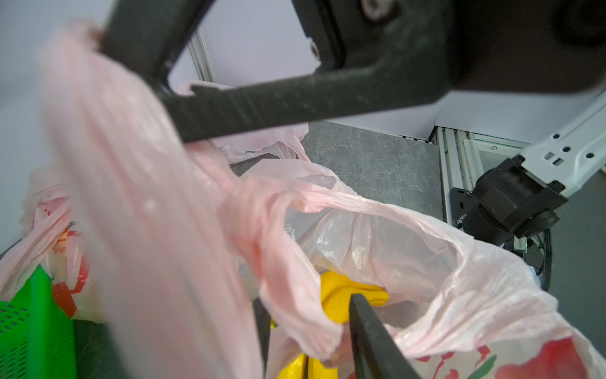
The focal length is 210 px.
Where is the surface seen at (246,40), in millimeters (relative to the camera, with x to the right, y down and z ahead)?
(-168, -386, 601)

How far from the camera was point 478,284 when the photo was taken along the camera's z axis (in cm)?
11.6

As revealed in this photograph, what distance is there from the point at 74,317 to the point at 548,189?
572 millimetres

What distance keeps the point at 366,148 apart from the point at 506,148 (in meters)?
0.374

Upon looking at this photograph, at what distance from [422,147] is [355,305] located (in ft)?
1.799

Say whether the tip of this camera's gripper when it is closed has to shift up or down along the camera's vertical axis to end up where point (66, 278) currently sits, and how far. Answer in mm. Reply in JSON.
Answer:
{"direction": "down", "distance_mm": 46}

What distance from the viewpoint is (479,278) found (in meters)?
0.117

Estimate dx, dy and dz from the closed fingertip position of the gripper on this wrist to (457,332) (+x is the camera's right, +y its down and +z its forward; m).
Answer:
(0.076, 0.018, 0.011)

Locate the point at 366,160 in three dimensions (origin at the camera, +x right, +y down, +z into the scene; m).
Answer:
(0.144, -0.059, 0.505)

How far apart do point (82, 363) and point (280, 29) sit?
2.268 ft

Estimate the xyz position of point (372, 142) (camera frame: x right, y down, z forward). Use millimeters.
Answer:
(173, -108, 548)

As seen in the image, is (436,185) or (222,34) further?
(222,34)

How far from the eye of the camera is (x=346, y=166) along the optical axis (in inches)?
19.30

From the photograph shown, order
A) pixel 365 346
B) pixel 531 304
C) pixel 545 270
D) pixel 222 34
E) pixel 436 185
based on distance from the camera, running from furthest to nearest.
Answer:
pixel 222 34 > pixel 436 185 > pixel 545 270 > pixel 531 304 > pixel 365 346

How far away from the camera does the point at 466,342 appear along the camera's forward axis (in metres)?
0.106

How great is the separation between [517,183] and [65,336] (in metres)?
0.573

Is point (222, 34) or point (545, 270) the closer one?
point (545, 270)

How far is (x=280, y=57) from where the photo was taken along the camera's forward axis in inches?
23.62

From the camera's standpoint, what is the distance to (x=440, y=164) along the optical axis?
0.506 m

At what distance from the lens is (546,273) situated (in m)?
0.337

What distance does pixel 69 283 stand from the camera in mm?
239

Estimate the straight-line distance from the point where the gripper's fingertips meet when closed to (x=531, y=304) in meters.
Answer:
0.116

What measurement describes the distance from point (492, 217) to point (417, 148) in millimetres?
262

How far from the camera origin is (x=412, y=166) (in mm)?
493

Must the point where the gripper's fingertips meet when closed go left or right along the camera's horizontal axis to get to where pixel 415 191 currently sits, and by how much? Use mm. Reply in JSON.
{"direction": "right", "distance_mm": 232}

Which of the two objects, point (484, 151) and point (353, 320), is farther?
point (484, 151)

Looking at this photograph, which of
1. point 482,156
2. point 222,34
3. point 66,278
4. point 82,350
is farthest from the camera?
point 222,34
